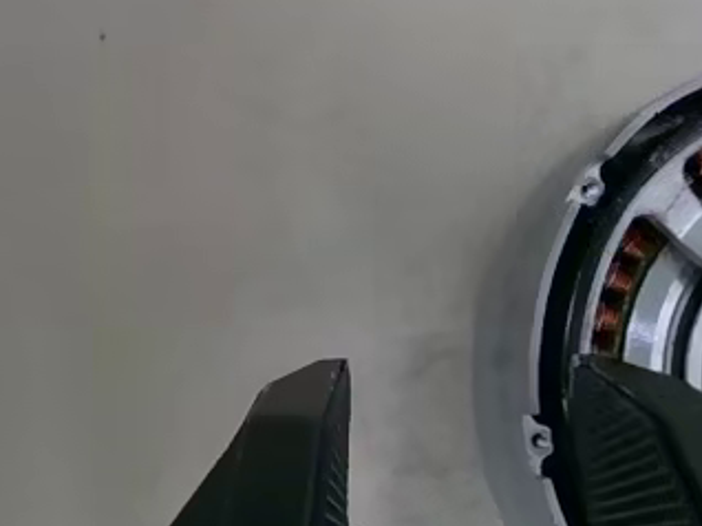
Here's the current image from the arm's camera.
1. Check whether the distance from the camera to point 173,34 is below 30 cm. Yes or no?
Yes.
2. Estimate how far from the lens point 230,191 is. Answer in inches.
5
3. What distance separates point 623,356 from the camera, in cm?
12
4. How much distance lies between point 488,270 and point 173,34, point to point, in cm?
6
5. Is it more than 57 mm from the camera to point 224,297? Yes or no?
Yes.
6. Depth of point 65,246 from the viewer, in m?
0.13
